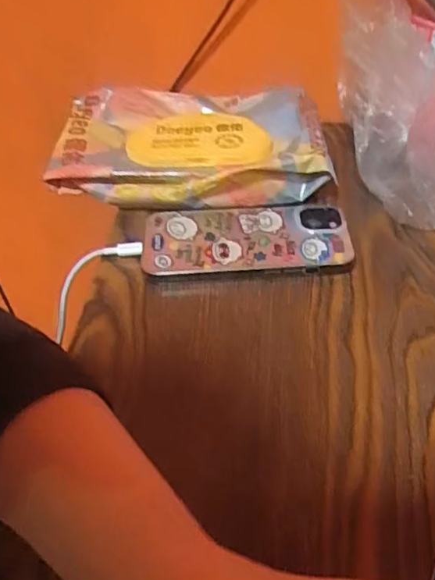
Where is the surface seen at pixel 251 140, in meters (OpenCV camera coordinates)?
(0.031, -0.116, 0.482)

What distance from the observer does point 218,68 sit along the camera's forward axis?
2.519 feet

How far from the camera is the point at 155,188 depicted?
0.457m

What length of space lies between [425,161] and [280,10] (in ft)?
0.756

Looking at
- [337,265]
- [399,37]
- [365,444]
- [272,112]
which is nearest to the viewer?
[365,444]

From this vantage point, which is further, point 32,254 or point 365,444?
point 32,254

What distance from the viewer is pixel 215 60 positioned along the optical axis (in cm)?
75.4

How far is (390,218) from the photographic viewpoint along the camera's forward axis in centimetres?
44.6

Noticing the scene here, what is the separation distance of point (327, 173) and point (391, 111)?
2.63 inches

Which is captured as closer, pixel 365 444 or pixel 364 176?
pixel 365 444

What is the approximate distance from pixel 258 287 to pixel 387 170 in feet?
0.508

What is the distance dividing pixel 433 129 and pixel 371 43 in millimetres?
78

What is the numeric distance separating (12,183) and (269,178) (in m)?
0.337

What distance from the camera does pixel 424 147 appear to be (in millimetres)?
458

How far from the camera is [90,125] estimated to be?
0.498 metres

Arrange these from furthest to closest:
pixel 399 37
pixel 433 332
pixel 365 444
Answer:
1. pixel 399 37
2. pixel 433 332
3. pixel 365 444

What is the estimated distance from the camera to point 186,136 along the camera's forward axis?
0.496 meters

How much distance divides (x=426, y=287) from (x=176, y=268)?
0.572 feet

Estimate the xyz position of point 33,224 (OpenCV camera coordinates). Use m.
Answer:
(-0.199, -0.066, 0.708)

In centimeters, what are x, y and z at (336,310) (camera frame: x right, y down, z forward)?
(8.1, 1.4, 37.5)

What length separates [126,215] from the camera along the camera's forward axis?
0.492 m

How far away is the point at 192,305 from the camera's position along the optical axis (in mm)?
396

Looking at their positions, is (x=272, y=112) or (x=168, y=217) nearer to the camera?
(x=168, y=217)
